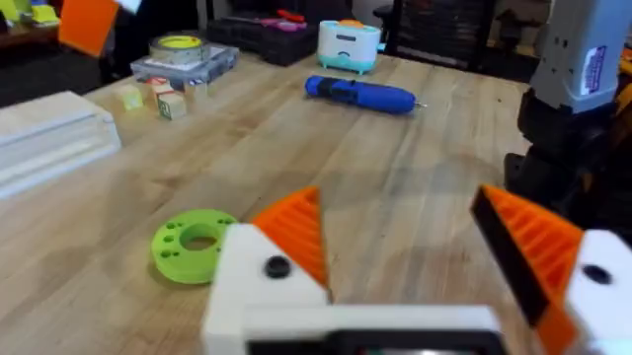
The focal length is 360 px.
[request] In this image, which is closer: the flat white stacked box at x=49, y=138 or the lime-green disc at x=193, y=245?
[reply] The lime-green disc.
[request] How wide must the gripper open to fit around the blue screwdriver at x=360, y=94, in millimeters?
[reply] 44 millimeters.
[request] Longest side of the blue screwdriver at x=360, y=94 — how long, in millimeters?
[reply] 208 millimeters.
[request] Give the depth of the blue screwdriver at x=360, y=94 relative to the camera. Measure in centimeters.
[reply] 65 centimeters.
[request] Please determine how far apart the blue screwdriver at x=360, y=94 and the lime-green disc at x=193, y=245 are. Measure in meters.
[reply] 0.41 meters.
